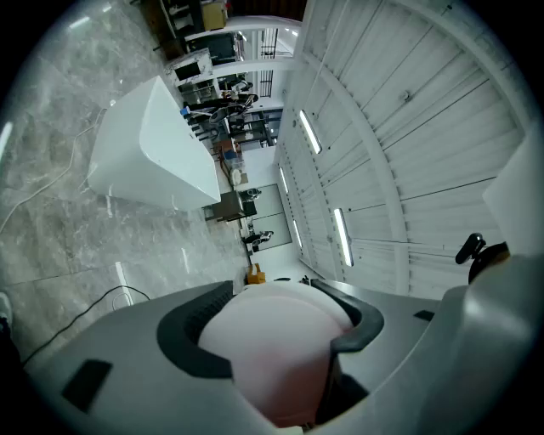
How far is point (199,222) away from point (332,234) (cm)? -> 308.0
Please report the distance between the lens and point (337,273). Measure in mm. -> 3083
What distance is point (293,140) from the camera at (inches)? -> 156.9
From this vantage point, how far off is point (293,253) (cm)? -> 547.6
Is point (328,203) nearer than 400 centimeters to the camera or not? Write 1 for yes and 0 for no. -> 1
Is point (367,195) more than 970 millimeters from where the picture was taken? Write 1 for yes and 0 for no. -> 1
